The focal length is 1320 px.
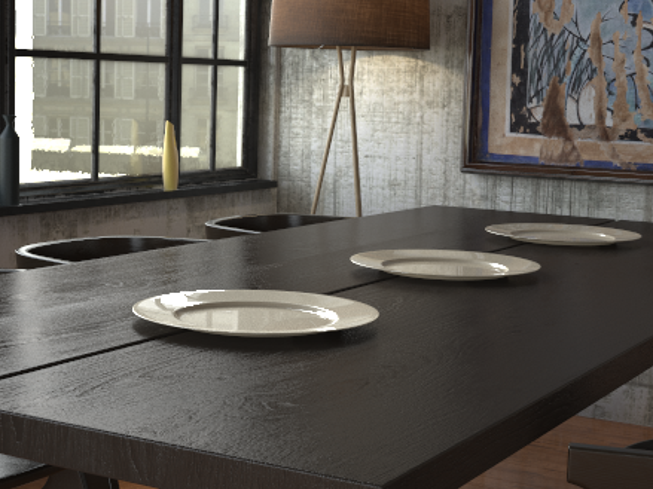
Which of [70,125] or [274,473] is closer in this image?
[274,473]

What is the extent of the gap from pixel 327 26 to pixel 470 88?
798 mm

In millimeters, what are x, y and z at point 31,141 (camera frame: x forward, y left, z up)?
(5354, 1203, 420)

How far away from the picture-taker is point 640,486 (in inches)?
76.6

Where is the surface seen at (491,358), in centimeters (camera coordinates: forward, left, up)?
(251, -31, -22)

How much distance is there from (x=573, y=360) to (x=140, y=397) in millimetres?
870

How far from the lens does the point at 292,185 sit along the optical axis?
269 inches

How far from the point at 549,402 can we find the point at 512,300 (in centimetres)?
96

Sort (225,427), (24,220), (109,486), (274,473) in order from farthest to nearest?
(24,220), (109,486), (225,427), (274,473)

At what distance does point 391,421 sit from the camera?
203 cm

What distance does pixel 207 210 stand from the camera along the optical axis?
6335 millimetres

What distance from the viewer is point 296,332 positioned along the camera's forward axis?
8.50ft

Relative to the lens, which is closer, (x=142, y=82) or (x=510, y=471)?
(x=510, y=471)

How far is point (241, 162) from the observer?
6.75 metres

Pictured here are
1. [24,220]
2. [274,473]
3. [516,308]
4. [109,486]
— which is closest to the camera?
[274,473]

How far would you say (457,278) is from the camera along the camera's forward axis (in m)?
3.50

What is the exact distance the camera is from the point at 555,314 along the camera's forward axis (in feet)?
9.94

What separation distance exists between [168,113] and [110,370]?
13.0 ft

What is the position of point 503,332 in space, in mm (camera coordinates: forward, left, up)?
(2791, -373, -185)

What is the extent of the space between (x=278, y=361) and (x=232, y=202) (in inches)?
163

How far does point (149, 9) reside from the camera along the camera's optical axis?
596cm

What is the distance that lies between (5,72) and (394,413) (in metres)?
3.50
